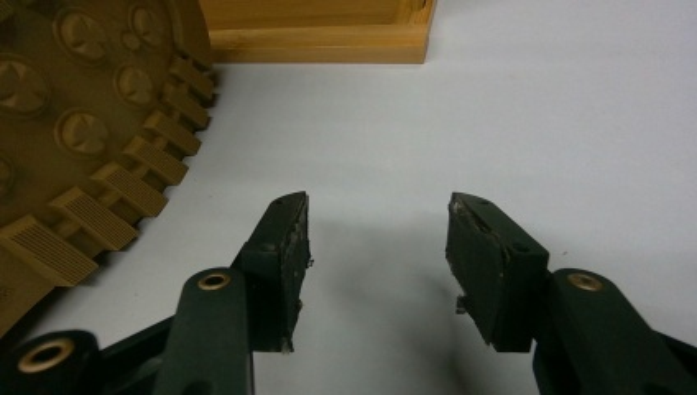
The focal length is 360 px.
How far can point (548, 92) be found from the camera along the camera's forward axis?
6.22 inches

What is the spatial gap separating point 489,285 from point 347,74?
0.147 m

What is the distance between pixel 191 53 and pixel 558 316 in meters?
0.176

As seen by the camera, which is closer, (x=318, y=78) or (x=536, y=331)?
(x=536, y=331)

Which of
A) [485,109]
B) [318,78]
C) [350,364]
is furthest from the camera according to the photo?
[318,78]

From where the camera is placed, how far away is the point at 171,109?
6.22 inches

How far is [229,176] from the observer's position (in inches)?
6.39

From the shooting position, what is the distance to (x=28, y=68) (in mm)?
102

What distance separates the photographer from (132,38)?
13.4cm

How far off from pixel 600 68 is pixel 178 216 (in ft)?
0.655

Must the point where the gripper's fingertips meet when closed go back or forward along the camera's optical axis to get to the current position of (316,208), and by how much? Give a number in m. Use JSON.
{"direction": "forward", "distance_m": 0.031}

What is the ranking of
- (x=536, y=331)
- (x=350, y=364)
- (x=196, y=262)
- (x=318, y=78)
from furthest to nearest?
1. (x=318, y=78)
2. (x=196, y=262)
3. (x=350, y=364)
4. (x=536, y=331)

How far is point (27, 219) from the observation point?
110 mm

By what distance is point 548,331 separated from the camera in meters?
0.067

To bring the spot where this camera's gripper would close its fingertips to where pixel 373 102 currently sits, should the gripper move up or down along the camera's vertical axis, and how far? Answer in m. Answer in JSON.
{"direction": "up", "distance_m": 0.053}

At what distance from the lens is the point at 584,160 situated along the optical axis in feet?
0.442

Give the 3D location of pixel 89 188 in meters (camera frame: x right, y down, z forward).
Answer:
(-0.092, -0.003, 0.127)

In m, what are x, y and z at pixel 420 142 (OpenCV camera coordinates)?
(0.031, -0.024, 0.154)

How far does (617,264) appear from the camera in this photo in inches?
4.35

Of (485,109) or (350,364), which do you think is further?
(485,109)

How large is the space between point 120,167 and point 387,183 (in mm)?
103

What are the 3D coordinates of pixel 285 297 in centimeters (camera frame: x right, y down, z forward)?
(-1.3, 2.0, 7.2)

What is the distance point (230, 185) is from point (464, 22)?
0.512 feet

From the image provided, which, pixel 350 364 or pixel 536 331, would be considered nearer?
pixel 536 331

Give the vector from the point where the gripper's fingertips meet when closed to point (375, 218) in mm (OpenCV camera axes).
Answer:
(2, 1, 24)

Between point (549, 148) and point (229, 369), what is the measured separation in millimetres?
139

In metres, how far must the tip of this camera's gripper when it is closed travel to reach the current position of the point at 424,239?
0.025
